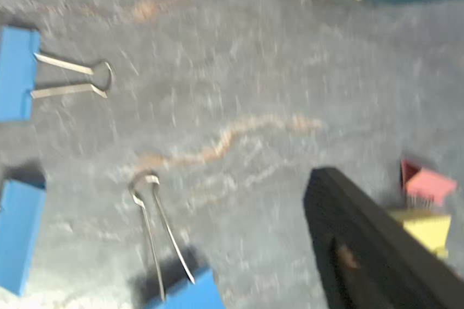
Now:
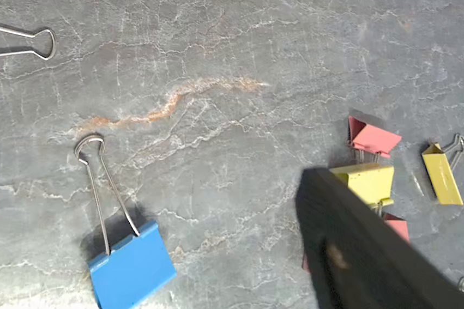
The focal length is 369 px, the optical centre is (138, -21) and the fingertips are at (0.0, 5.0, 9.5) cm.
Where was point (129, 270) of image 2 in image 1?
out of view
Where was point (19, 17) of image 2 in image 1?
[78, 50]
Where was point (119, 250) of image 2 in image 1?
[173, 295]
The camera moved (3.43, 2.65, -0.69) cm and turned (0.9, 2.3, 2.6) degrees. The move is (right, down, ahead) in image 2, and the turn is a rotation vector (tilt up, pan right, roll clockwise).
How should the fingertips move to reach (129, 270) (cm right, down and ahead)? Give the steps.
In image 1: out of view, so can't triangulate
Depth ≈ 23.8 cm
Right of the camera ≈ -0.6 cm
Down from the camera ≈ 17.7 cm
From the fingertips = (right, down, depth) − fingertips = (-0.6, 17.7, 23.8) − (0.0, 5.0, 9.5) = (-0.6, 12.7, 14.3) cm
Would the fingertips close on that exact spot? no
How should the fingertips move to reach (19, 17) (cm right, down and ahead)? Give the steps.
In image 1: (78, 50)
Lens distortion: small
Without the rotation = (78, 50) rotated by (-0.9, -2.3, -2.6) degrees = (66, 60)
Disparity in x = 66 − 19 = 47 px
Pixels from centre = 66 − 138 = -72 px
Depth = (focal length × move right − pixels from centre × move ahead) ÷ disparity = (369 × 3.43 − (-72) × (-0.69)) ÷ 47 = (1265.67 − 49.68) ÷ 47 = 1215.99 ÷ 47 = 25.9 cm
Right of the camera = (x − centre x) × depth ÷ focal length = (19 − 138) × 25.9 ÷ 369 = -8.4 cm
Down from the camera = (y − centre y) × depth ÷ focal length = (17 − (-21)) × 25.9 ÷ 369 = 2.7 cm
From the fingertips = (right, down, depth) − fingertips = (-8.4, 2.7, 25.9) − (0.0, 5.0, 9.5) = (-8.4, -2.3, 16.4) cm
Would the fingertips close on that exact spot? no
